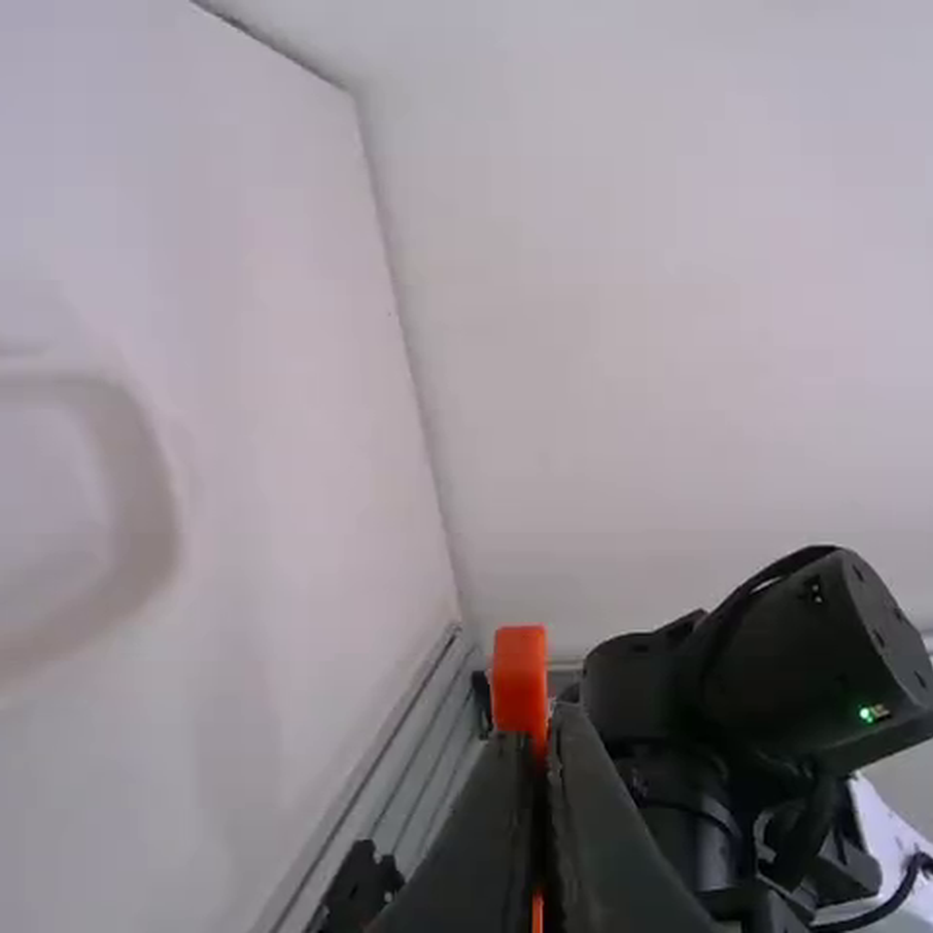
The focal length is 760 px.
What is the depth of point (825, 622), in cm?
23.8
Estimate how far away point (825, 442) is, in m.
0.95
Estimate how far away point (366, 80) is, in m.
0.89
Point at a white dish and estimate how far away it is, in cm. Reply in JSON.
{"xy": [43, 481], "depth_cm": 40.4}
